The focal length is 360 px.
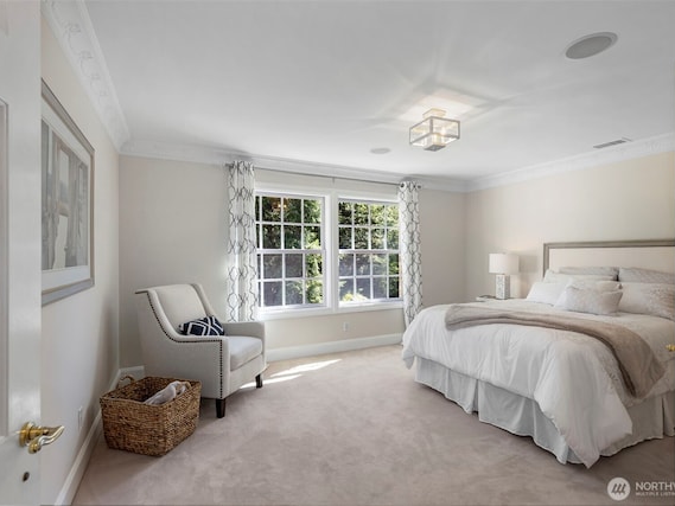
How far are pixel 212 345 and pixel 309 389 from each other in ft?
3.62

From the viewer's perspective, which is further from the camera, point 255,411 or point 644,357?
point 255,411

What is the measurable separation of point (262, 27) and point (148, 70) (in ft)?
3.05

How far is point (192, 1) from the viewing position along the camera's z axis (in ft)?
5.58

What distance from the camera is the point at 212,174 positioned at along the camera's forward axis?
4.07 metres

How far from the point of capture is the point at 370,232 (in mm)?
5196

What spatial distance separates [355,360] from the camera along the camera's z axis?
437 centimetres

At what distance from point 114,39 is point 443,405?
3461 mm

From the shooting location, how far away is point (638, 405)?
8.13 ft

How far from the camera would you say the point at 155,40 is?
6.56 feet

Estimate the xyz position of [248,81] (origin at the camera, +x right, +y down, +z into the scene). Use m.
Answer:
(-0.61, -1.17, 2.44)

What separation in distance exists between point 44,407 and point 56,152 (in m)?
1.17

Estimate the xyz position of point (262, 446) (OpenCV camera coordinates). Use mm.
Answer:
(-507, 1313, 2436)

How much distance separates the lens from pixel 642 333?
259 centimetres

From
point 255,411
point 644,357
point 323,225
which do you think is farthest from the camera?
point 323,225

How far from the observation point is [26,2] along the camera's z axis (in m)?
0.79

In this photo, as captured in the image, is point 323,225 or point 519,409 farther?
point 323,225

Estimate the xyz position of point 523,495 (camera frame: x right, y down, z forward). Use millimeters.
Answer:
(998, 1303, 1925)

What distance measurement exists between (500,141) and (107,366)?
425cm

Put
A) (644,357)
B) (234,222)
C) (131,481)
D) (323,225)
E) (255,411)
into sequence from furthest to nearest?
1. (323,225)
2. (234,222)
3. (255,411)
4. (644,357)
5. (131,481)

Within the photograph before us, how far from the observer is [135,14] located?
1784mm

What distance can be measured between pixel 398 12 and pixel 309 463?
8.49ft

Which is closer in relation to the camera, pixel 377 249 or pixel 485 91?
pixel 485 91
